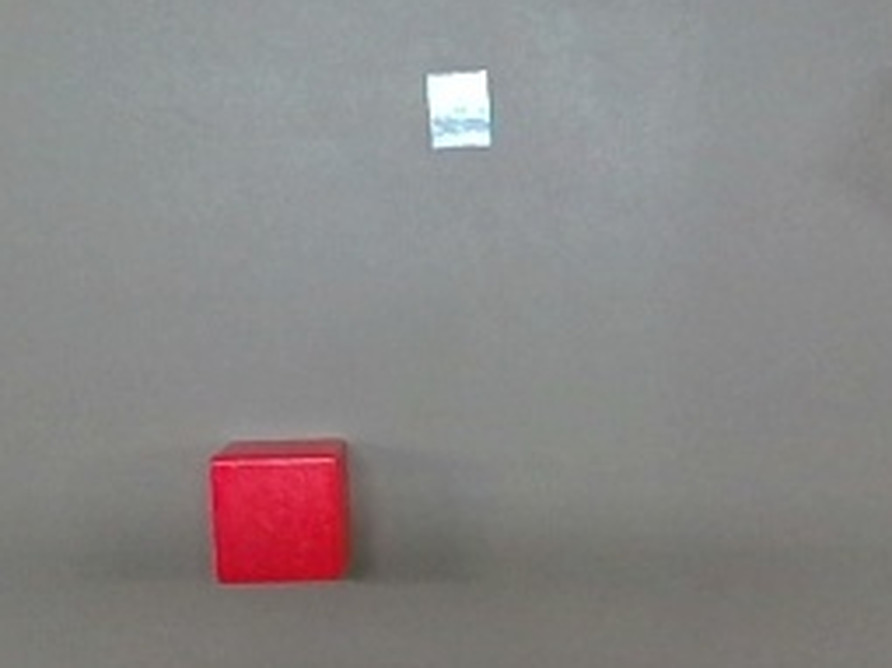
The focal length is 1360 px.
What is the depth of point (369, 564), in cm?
57.2
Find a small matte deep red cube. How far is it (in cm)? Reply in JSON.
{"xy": [278, 494], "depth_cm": 51.8}
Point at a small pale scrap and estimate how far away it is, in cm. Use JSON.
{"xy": [456, 92], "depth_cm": 54.7}
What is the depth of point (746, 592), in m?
0.58
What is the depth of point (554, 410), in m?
0.57
